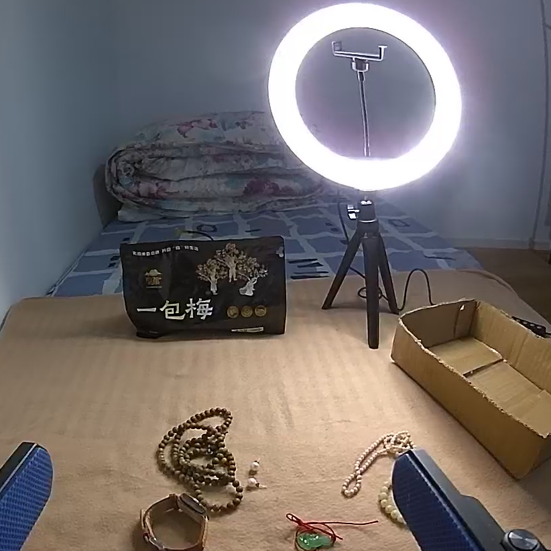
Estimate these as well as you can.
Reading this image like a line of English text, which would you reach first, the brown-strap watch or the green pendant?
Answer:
the brown-strap watch
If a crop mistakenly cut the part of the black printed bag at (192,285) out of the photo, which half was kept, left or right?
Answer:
right
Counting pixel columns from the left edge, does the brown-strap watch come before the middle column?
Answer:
yes
